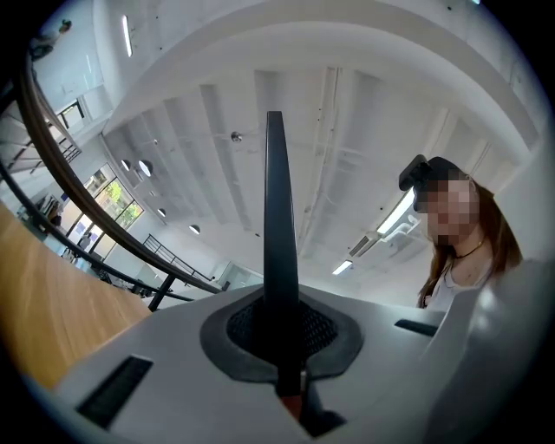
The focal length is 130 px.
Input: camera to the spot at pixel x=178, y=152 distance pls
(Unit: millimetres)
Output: 3675
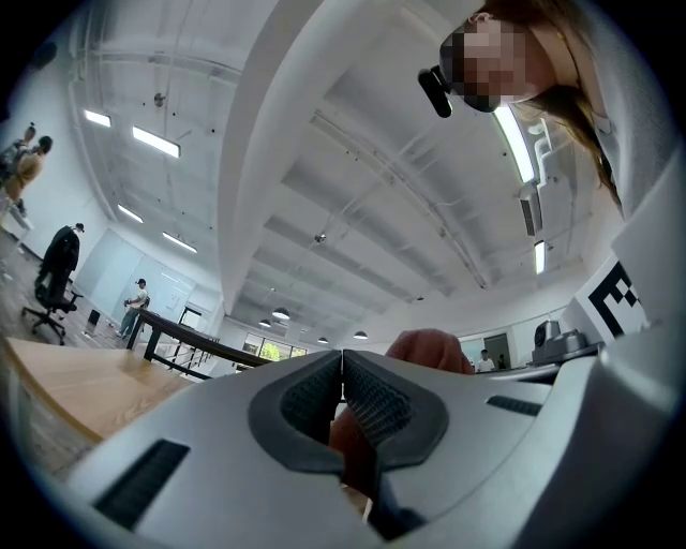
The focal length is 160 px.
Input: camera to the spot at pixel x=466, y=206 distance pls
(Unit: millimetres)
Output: 2335
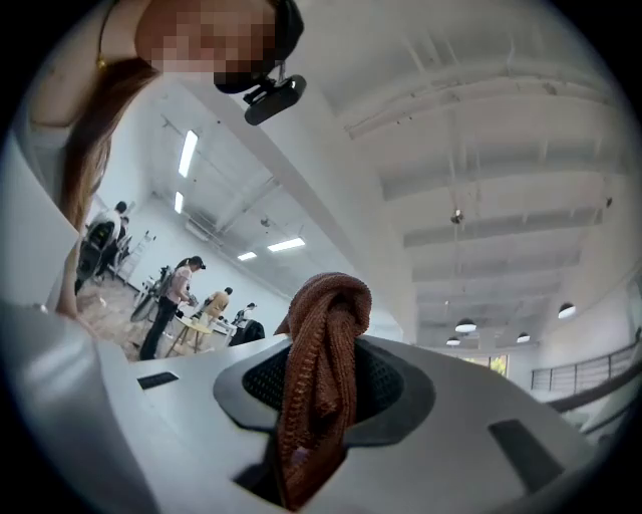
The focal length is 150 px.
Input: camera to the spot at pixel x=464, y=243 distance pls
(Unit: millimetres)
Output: 2738
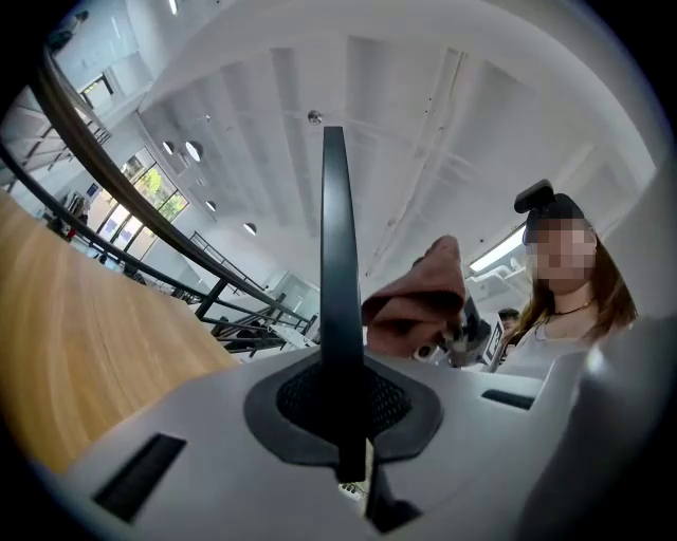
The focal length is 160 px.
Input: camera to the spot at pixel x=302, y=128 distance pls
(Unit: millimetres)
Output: 2599
